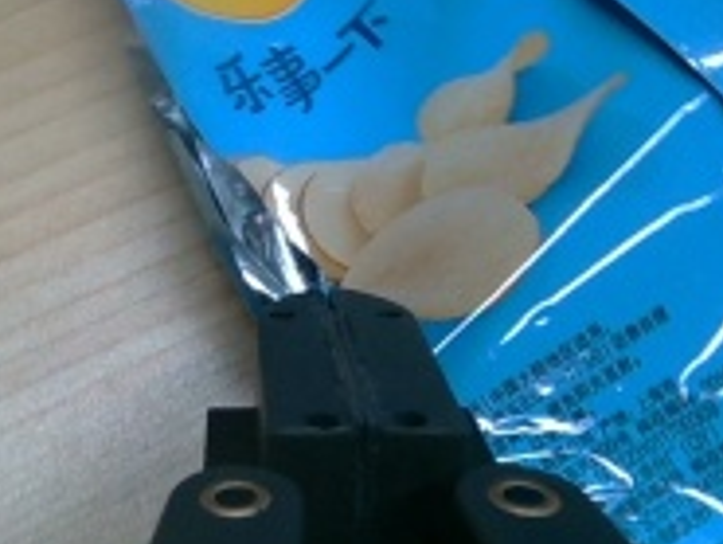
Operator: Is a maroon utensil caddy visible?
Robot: No
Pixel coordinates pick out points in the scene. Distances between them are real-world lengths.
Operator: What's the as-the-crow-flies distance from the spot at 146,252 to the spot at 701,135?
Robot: 9.5 centimetres or so.
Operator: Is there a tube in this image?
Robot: No
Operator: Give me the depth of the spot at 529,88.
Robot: Around 15.4 centimetres.
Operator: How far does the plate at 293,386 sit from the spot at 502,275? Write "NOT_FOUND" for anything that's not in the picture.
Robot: NOT_FOUND
